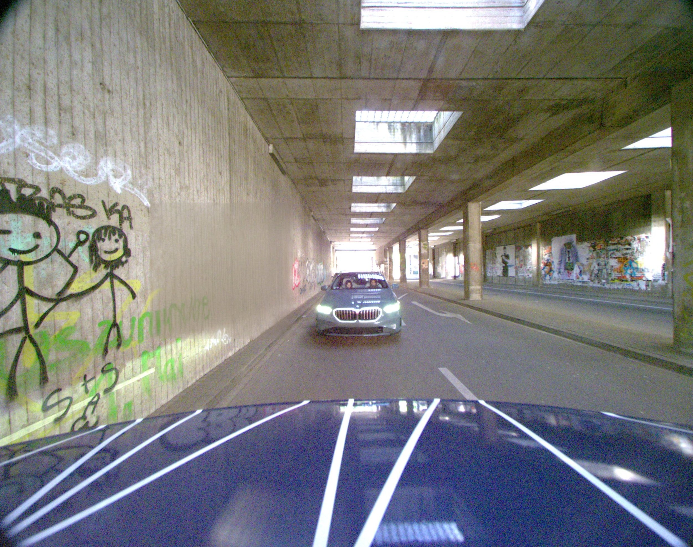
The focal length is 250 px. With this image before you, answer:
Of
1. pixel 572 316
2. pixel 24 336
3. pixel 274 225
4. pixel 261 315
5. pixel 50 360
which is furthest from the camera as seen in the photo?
pixel 572 316

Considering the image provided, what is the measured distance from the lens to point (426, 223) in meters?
16.0

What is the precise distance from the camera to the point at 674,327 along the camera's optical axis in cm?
380

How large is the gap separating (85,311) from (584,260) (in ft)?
64.8

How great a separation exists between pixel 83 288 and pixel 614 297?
58.1 feet

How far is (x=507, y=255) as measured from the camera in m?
21.2

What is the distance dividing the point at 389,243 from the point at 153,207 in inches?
1163

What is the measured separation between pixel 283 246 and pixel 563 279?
1727 centimetres

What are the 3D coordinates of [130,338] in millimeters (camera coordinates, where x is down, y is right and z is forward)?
(627, -2090, 2494)

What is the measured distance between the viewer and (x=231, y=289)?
181 inches

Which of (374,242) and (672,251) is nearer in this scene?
(672,251)

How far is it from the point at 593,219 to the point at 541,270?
15.5 feet

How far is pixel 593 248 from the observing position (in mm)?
13602

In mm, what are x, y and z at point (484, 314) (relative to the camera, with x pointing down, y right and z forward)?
(1348, 4475, 8148)

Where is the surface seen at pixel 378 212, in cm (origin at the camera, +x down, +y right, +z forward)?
(-352, 189, 1471)

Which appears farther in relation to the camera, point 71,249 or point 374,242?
point 374,242

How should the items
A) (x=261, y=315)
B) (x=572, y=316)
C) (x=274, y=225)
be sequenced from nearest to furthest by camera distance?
(x=261, y=315) < (x=274, y=225) < (x=572, y=316)

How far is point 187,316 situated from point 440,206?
12550 mm

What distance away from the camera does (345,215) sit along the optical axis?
15.1 metres

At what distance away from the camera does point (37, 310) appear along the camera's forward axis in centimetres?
178

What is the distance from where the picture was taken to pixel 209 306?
388cm

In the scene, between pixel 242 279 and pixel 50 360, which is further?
pixel 242 279

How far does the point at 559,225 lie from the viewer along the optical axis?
1569cm
